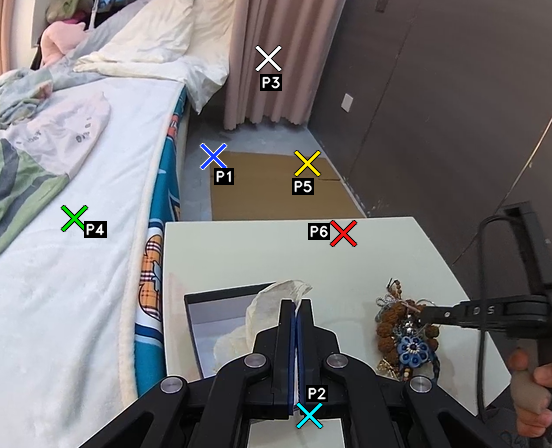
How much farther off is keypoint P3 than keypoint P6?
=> 93.8 cm
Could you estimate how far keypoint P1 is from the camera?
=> 135.3 cm
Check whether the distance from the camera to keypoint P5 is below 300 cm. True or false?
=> true
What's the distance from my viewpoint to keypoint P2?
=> 6.2 cm
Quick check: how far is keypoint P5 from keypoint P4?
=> 131.0 cm
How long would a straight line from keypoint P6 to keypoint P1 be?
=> 110.2 cm
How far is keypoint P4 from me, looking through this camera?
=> 31.5 cm
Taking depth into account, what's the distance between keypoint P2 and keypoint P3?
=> 163.7 cm
